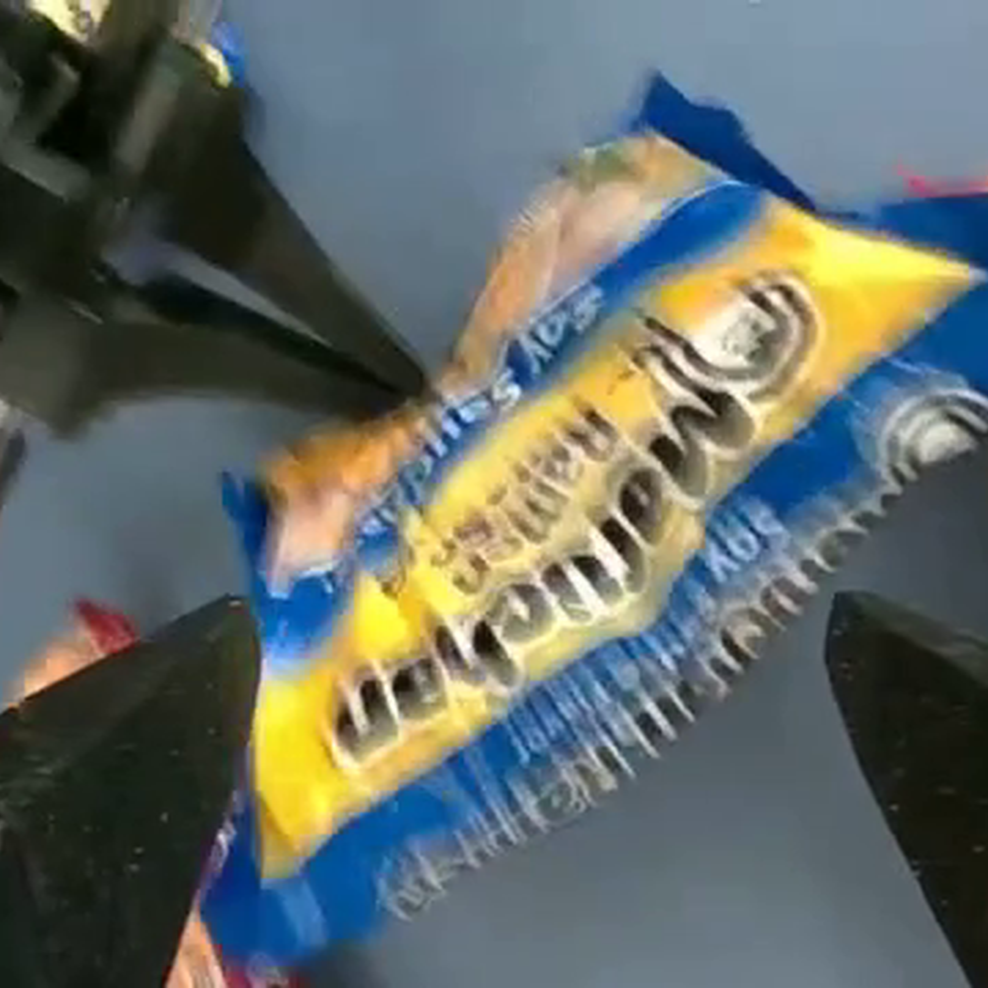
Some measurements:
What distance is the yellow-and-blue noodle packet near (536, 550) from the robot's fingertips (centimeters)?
3.8
